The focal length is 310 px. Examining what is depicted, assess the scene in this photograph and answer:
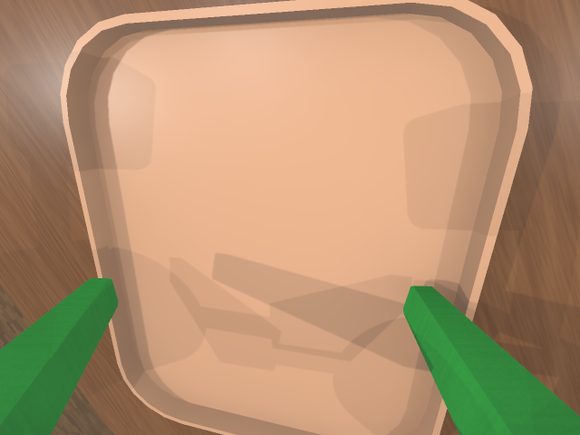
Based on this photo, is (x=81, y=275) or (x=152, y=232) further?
(x=81, y=275)

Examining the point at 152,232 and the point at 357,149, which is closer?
the point at 357,149

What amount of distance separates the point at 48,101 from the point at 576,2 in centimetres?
18.5

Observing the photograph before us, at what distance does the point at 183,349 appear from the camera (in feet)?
0.514

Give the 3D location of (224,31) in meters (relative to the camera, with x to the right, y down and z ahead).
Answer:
(-0.022, -0.063, 0.102)

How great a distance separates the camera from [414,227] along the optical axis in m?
0.114

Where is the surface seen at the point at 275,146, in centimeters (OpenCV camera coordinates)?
(-0.6, -2.6, 11.2)

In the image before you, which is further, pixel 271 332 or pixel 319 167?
pixel 271 332

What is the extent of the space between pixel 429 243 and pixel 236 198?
0.074 m

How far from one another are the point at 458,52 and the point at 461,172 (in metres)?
0.036

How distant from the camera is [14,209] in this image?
14.8cm

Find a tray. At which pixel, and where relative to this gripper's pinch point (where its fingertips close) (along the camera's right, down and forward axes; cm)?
(292, 200), offset (1.2, -3.5, 0.5)

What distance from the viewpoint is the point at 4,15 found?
4.50 inches

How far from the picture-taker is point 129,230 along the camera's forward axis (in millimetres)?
136

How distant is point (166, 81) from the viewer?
0.110 m

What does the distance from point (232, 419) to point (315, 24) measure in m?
0.186

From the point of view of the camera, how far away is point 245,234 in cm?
12.7

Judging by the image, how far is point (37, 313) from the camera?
173 mm
